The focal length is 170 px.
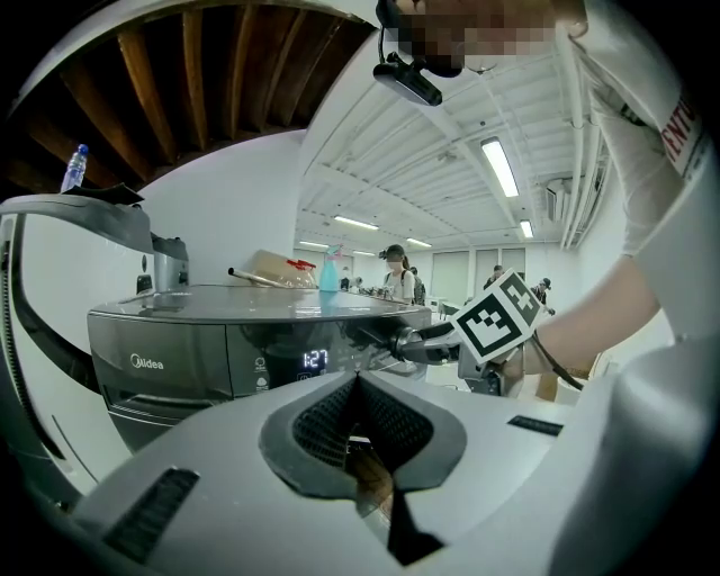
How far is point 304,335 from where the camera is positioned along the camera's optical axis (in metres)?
0.200

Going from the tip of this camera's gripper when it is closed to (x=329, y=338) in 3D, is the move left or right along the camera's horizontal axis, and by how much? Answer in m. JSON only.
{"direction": "left", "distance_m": 0.047}

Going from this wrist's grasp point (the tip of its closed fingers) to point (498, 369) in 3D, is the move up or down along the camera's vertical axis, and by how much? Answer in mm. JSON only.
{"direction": "down", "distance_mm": 46}

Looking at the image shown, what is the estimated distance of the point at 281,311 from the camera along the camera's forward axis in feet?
0.746

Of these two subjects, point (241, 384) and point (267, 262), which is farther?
point (267, 262)

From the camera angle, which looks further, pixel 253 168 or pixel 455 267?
pixel 455 267

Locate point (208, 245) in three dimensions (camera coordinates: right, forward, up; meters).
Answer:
(-1.272, 1.143, 0.357)

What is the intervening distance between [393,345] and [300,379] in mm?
160

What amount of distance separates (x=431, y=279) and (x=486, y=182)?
3428mm

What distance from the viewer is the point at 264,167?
133.9 centimetres

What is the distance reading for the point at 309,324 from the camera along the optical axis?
0.205 m

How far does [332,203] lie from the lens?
3694 mm

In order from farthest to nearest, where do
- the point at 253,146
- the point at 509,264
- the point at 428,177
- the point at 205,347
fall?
the point at 509,264 > the point at 428,177 > the point at 253,146 > the point at 205,347

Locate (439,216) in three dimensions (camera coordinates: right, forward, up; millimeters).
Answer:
(2038, 3892, 1811)

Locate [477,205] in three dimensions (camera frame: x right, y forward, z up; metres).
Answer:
(2.496, 2.946, 1.740)

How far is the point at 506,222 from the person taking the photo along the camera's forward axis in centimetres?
326.4

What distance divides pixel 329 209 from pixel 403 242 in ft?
7.622

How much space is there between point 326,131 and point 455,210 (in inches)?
129.92

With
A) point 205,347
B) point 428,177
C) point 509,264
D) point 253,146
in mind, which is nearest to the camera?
point 205,347

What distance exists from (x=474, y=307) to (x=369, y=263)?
5.584 metres

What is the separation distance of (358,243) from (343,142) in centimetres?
366.0

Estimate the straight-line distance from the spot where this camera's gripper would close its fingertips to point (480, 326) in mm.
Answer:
125

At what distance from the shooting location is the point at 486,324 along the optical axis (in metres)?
0.146

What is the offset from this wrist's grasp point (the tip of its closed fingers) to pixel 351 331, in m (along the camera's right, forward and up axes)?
(-0.018, 0.128, -0.009)

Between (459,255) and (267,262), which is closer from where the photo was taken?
(267,262)

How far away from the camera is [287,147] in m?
1.440

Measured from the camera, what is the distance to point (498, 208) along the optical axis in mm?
2826
